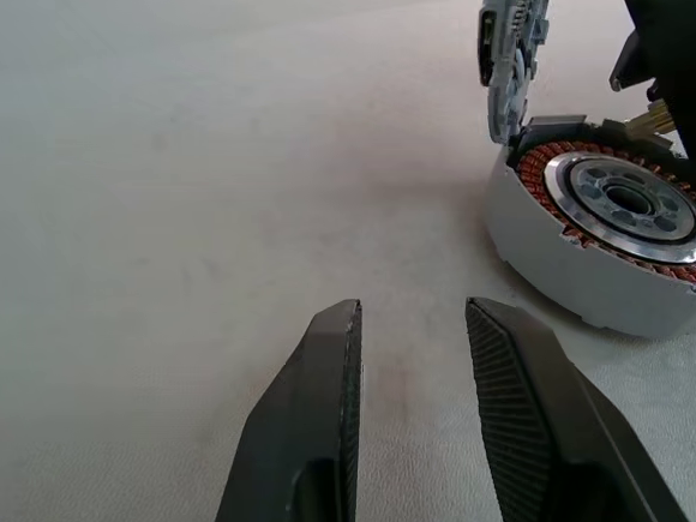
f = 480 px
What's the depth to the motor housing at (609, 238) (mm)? About 140 mm.
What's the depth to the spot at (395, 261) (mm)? About 153 mm.
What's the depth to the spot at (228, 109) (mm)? About 202 mm.
